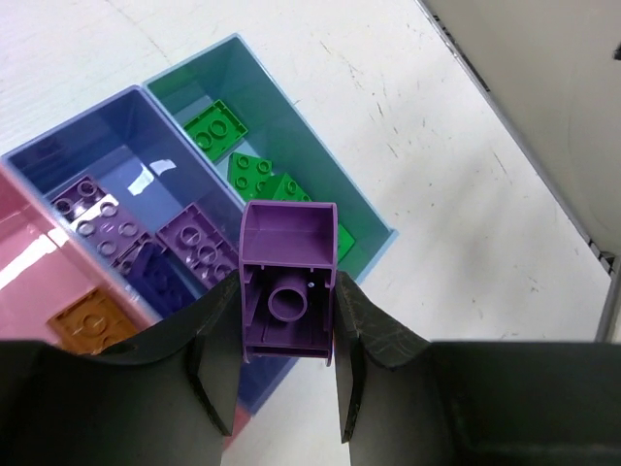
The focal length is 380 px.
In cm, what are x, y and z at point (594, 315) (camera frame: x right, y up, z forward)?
(38.8, -10.4, 50.2)

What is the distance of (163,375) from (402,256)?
0.320 m

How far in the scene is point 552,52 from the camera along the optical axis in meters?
0.484

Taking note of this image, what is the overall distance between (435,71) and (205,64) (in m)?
0.313

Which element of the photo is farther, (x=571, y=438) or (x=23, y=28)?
(x=23, y=28)

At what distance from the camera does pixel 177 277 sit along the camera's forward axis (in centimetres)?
23.1

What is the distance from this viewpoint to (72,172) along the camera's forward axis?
22.8 cm

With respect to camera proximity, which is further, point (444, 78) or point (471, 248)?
point (444, 78)

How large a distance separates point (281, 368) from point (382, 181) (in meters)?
0.224

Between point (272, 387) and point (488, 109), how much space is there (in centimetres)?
44.7

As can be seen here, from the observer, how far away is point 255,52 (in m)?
0.327

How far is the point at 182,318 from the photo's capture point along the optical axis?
0.095 meters

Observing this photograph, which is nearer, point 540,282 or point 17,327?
point 17,327

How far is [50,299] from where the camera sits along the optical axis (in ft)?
0.715

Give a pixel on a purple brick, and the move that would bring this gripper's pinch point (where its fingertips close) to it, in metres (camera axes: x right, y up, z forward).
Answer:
(288, 277), offset (0.000, 0.003, -0.017)

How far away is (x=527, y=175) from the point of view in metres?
0.493

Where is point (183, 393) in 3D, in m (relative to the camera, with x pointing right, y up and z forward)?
(-0.022, -0.029, 0.071)

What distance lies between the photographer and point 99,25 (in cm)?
26.7

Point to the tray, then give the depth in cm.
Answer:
[312,136], 24.9 cm

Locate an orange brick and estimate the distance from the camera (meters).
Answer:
(92, 321), 0.216 meters
